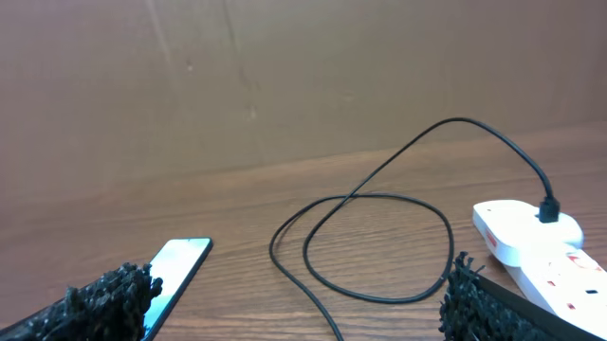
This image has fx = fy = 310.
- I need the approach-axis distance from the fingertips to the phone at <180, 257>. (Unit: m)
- The along-axis distance from the fingertips to the phone at <180, 257> works out to 0.254 m.
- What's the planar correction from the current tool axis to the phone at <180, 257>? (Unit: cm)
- In the gripper frame, pointing the fingers straight at the phone at <180, 257> calls for a shift of 16.3 cm left and 20.9 cm down.
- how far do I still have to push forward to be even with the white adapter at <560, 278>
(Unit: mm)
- The approach-axis offset between the TCP and the white adapter at <560, 278> is 125 mm.
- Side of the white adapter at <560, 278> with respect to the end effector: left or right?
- In this image, the white adapter at <560, 278> sits on the gripper's right.
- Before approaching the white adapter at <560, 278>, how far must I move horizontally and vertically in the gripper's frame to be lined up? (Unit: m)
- Aligning the claw with the white adapter at <560, 278> in the gripper's frame takes 0.218 m right and 0.119 m down.
